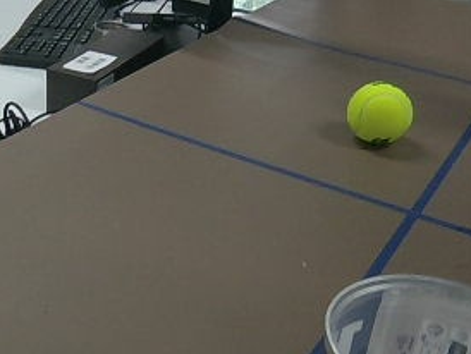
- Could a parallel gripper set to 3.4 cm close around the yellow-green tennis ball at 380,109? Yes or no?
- no
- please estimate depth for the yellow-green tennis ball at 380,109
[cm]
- approximately 85.7 cm
